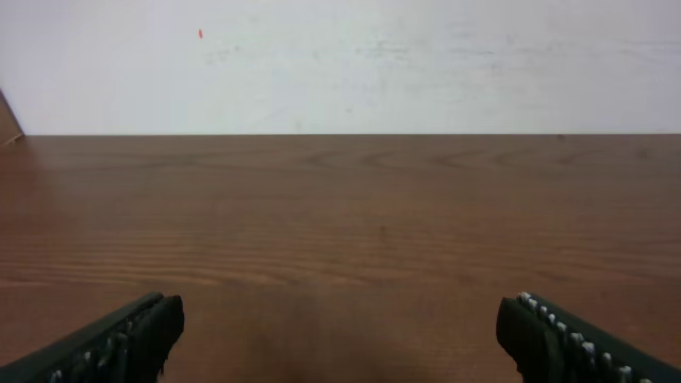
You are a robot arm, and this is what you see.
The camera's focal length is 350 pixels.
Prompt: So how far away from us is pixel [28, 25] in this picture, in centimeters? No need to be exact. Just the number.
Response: 52

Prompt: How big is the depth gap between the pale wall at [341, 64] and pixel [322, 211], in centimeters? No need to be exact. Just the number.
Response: 14

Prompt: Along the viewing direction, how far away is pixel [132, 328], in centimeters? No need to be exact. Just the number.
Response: 8

